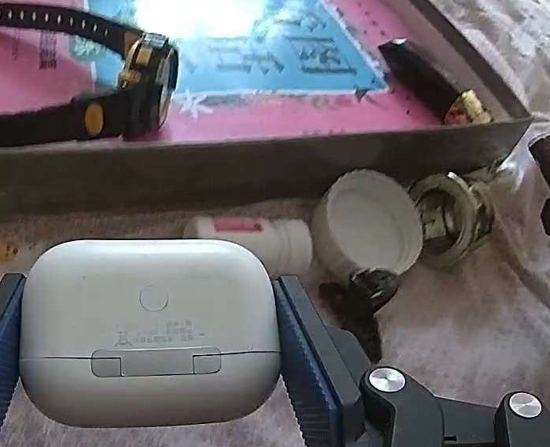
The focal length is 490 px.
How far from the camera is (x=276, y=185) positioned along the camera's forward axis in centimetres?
20.8

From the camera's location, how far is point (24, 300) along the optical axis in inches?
3.84

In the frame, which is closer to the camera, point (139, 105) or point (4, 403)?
point (4, 403)

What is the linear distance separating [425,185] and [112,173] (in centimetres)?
14.5

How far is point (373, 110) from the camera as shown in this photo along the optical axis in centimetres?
26.6

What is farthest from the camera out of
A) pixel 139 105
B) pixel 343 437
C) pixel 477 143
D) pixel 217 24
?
pixel 217 24

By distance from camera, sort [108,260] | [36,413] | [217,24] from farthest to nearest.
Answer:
[217,24] > [36,413] > [108,260]

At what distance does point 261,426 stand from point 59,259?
9.7cm

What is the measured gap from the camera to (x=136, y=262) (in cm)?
10.4

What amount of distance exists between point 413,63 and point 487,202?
101 mm

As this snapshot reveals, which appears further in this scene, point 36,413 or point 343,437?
point 36,413

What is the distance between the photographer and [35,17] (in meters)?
0.219

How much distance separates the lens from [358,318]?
0.188m

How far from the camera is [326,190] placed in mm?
226

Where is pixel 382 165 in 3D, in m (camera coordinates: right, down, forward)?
(0.051, -0.026, 0.224)

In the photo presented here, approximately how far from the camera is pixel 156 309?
3.97 inches

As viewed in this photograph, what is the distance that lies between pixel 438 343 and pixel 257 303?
0.398ft

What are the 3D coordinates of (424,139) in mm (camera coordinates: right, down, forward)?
(71, -36, 221)

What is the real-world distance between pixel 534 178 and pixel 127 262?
0.252m

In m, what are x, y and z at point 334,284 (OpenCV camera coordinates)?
(0.025, 0.026, 0.203)

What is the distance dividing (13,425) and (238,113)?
17.0cm

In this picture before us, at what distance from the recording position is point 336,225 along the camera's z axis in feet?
0.672
